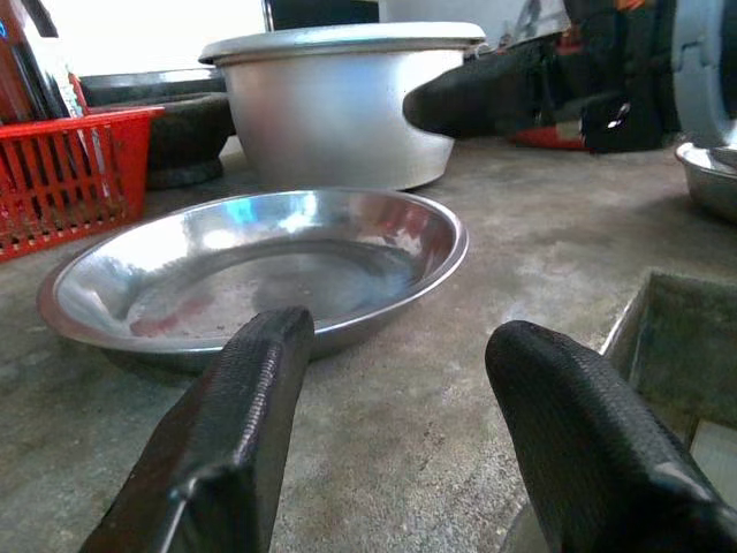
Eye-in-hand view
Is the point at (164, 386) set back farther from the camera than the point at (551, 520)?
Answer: yes
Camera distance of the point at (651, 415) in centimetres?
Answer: Around 6.5 cm.
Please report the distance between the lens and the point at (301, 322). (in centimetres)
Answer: Close to 9.9 cm.
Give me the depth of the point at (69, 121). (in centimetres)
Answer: Around 31.2 cm.
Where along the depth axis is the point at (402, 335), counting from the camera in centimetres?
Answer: Its depth is about 19.5 cm.
